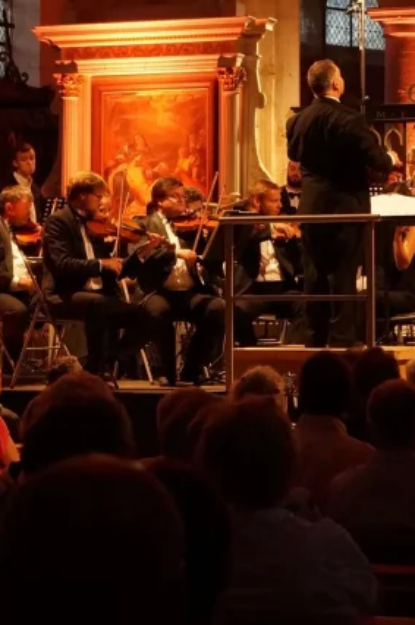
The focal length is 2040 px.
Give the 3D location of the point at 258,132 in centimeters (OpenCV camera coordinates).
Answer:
(43, -149, 1694)

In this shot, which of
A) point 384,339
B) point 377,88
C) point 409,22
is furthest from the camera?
point 377,88

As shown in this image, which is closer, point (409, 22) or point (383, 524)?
point (383, 524)

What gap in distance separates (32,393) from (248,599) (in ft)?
27.1

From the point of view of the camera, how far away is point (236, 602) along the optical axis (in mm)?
3834

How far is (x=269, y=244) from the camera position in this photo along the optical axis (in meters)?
12.6

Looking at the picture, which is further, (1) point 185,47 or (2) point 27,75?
(2) point 27,75

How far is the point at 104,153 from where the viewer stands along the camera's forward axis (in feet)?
56.3

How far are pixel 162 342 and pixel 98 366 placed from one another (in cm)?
80

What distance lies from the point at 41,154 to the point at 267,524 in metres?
17.7

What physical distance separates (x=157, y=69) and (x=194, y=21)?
56cm

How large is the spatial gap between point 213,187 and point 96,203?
4.80 meters

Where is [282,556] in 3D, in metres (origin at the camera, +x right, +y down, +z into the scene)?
(0.14, 0.45, 3.83)

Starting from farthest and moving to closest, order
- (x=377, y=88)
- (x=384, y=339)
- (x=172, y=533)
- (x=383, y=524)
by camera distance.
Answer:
(x=377, y=88)
(x=384, y=339)
(x=383, y=524)
(x=172, y=533)

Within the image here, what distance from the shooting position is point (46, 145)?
21.3 metres

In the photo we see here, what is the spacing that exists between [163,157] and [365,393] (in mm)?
10051

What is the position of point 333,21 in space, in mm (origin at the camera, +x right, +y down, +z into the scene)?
(2105, -4855, 33840)

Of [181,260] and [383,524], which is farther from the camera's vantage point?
[181,260]

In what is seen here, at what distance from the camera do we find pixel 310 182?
37.1 feet

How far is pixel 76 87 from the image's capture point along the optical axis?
17313 millimetres

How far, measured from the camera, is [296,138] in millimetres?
11199

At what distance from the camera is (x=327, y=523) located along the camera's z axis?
3.91 m

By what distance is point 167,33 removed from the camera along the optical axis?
16.9 metres
